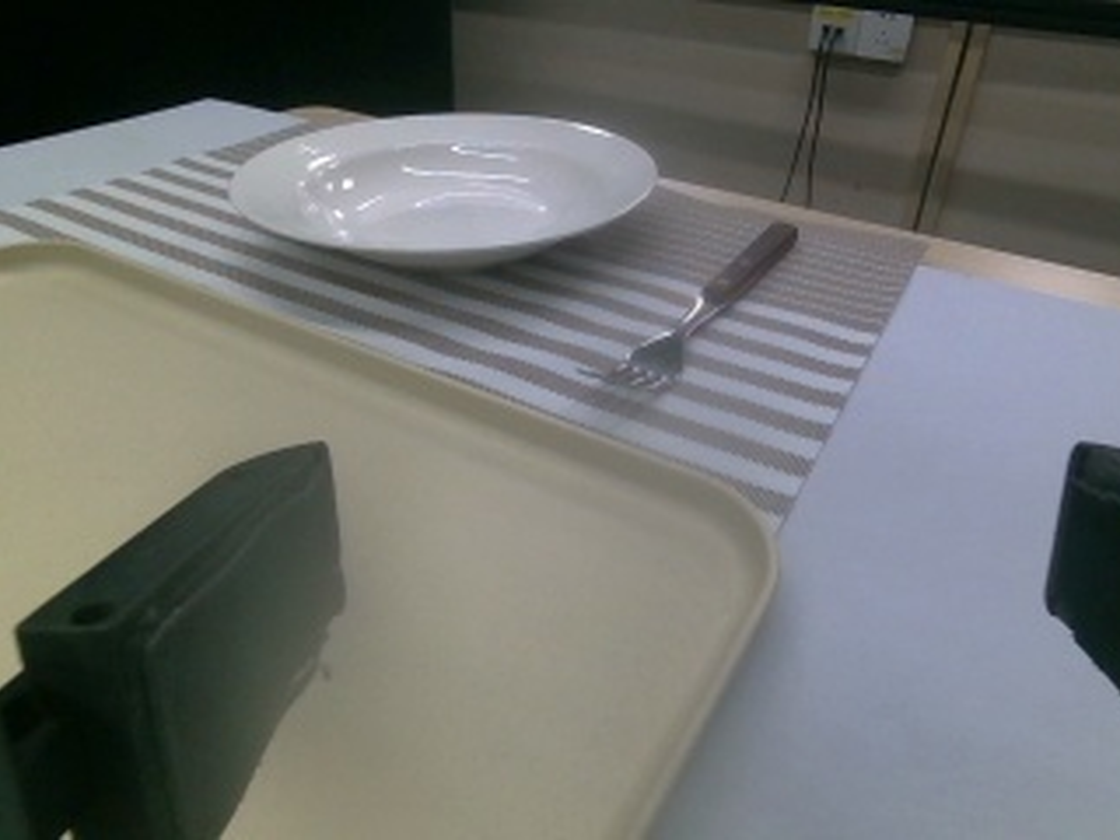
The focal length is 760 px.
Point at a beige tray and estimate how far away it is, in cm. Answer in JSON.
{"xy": [96, 404], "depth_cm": 26.6}
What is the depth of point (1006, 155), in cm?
133.9
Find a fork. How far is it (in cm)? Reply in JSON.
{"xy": [698, 309], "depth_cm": 34.3}
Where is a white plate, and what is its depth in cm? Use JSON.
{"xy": [442, 180], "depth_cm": 44.6}
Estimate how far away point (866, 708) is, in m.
0.181
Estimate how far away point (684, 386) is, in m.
0.294
